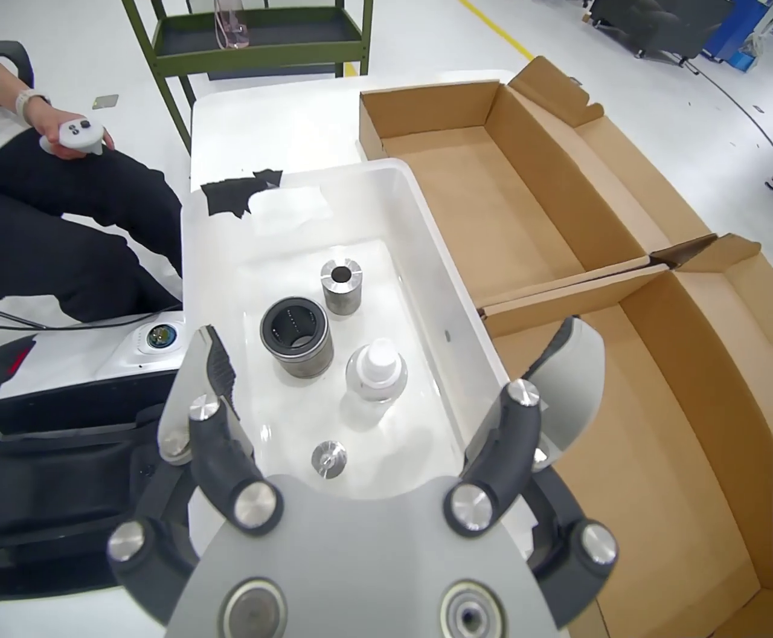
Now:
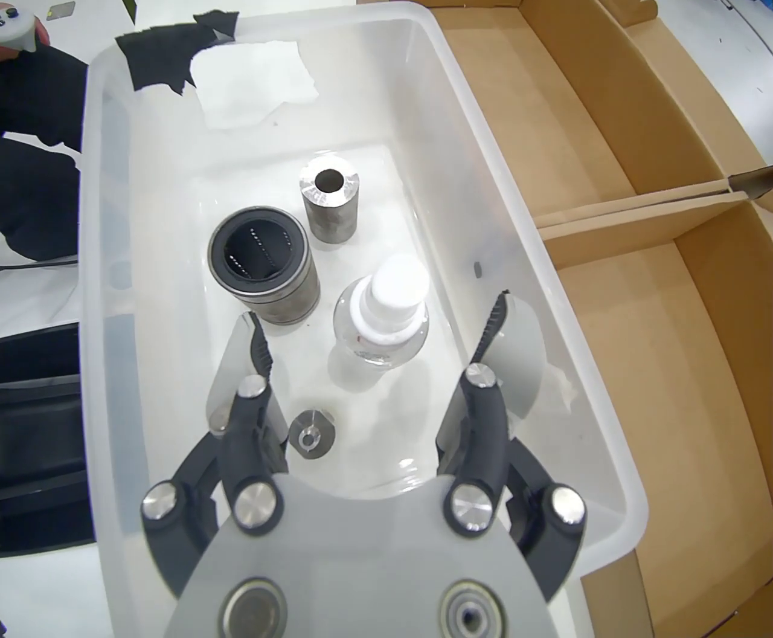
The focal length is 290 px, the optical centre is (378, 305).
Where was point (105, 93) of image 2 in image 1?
[191, 219]
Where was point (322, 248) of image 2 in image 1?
[335, 319]
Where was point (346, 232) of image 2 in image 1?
[353, 307]
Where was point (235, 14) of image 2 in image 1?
[280, 172]
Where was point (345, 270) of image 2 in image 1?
[352, 335]
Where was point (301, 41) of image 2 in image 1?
[323, 186]
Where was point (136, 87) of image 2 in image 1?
[210, 213]
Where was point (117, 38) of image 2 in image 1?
[202, 186]
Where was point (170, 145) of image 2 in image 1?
[227, 247]
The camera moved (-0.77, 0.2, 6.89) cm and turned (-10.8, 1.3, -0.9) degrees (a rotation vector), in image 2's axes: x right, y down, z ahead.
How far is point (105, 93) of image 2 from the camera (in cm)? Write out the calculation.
Match in image 1: (191, 219)
Lens distortion: too large to triangulate
Estimated depth ≈ 13.7 cm
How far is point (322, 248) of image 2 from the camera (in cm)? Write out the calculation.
Match in image 1: (335, 319)
Lens distortion: small
With the camera's turn undone = (335, 319) rotated by (10.8, -1.3, 0.9) degrees = (328, 263)
Shift in y = 263 - 248 = 15 px
Pixels from centre = 263 - 305 = -42 px
Depth = (focal length × move down - pixels from centre × move ahead) / shift = (290 × 0.2 - (-42) × 6.89) / 15 = (58 - (-289.38)) / 15 = 347.38 / 15 = 23.2 cm
